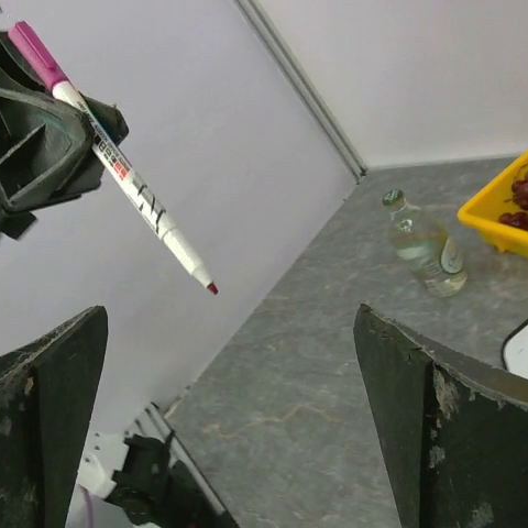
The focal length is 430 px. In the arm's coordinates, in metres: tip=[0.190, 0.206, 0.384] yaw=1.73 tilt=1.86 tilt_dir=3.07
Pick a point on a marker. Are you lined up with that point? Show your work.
Marker: pixel (123, 165)
Spot straight below the gripper: below the image
Gap right in the image ≈ -0.015 m
Gap up in the image ≈ 0.065 m
Image right, in the arm's axes = (cos(yaw), sin(yaw)) = (cos(1.73), sin(1.73)) = (-0.159, 0.987)
Image up, in the arm's axes = (-sin(yaw), cos(yaw)) = (-0.987, -0.159)
Move = gap right * image right + gap up * image up = -0.015 * (-0.159, 0.987) + 0.065 * (-0.987, -0.159) = (-0.062, -0.025) m
Target = tip + move = (0.190, 0.206) + (-0.062, -0.025) = (0.128, 0.181) m
Distance to move = sqrt((-0.062)^2 + (-0.025)^2) = 0.067 m
Lined up (within 0.02 m)? 0.067 >= 0.02, so no
